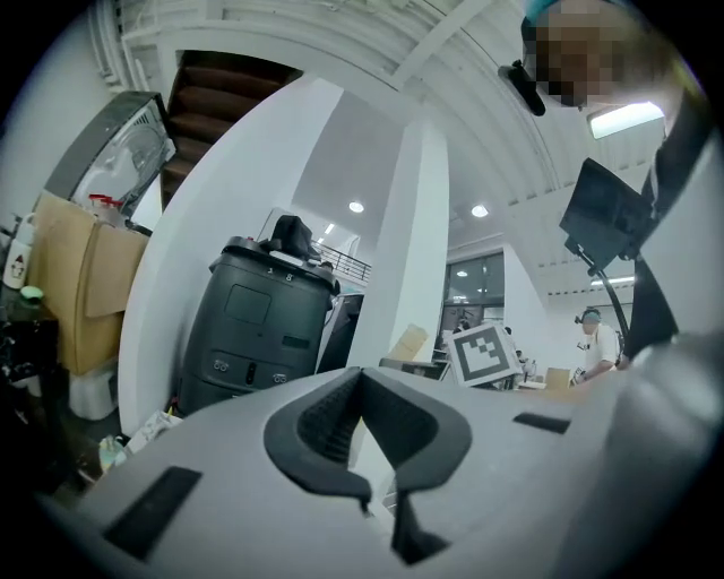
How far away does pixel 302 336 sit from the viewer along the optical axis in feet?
2.20

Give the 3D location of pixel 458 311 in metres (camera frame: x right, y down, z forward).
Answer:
(3.565, 0.887, 5.743)

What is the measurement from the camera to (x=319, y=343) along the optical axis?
75.6 centimetres

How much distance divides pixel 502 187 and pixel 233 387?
2.70m

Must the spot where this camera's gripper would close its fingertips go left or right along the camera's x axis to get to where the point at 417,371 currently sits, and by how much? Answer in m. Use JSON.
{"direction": "right", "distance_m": 0.067}

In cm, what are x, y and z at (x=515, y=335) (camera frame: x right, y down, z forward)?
(437.2, 136.6, 379.1)

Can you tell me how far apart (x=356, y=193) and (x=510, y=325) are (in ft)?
19.72

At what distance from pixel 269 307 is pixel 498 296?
6271mm

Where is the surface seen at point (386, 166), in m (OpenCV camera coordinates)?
(0.617, -3.038, 3.734)

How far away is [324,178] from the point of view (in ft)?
14.35

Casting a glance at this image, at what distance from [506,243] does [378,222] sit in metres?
4.44

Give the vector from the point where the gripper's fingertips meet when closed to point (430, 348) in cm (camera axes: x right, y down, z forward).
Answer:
(23.4, 16.3, 44.6)

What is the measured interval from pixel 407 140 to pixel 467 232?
5.47 m

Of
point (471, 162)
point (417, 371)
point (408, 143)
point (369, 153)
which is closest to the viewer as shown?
point (417, 371)

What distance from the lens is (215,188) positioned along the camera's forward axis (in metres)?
0.51

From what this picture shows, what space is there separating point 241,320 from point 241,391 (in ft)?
0.91

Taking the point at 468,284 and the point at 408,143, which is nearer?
the point at 408,143

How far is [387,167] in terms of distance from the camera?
376.7 cm

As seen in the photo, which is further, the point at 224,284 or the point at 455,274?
the point at 455,274

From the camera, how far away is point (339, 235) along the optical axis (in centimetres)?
645.8

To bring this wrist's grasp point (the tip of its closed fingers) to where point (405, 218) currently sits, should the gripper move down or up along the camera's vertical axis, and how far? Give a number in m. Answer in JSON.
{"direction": "up", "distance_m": 0.324}

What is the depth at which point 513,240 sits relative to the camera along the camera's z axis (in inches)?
72.70

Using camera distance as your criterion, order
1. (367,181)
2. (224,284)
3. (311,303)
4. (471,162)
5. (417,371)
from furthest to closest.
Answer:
(367,181)
(471,162)
(311,303)
(224,284)
(417,371)

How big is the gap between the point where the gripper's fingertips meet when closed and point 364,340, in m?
0.51

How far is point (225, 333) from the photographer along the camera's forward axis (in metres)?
0.51

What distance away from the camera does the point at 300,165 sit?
2.07 m

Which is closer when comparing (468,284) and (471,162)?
(471,162)
